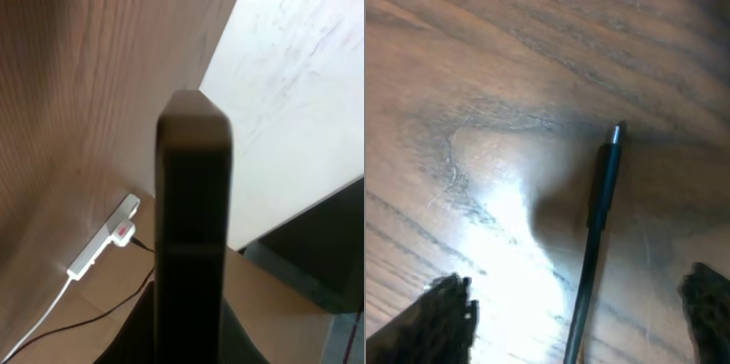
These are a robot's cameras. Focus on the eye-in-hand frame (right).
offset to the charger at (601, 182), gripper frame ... 0.01 m to the right; 0.02 m up; 0.04 m forward
